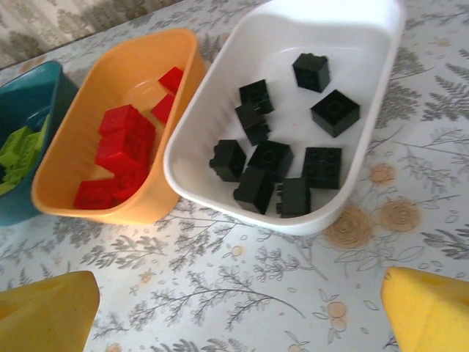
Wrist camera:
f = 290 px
Which one's closer to the fingers, the orange tub seen at [138, 65] or the white tub seen at [351, 29]?
A) the orange tub
B) the white tub
B

